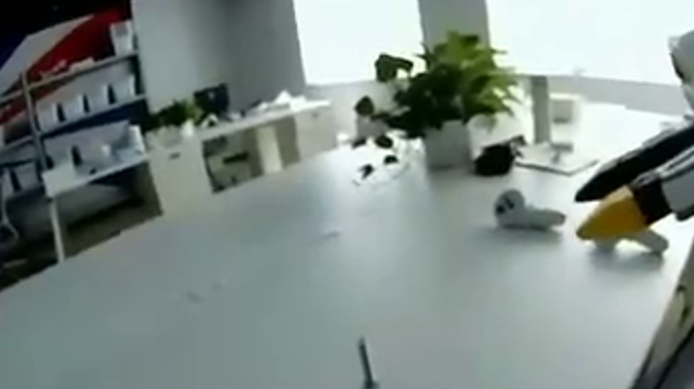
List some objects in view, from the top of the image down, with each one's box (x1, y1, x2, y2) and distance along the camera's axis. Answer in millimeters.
1. green potted plant: [356, 33, 517, 169], 960 mm
2. black computer monitor: [193, 84, 230, 116], 3647 mm
3. green potted plant: [144, 98, 204, 147], 3116 mm
4. white desk: [43, 100, 334, 263], 2839 mm

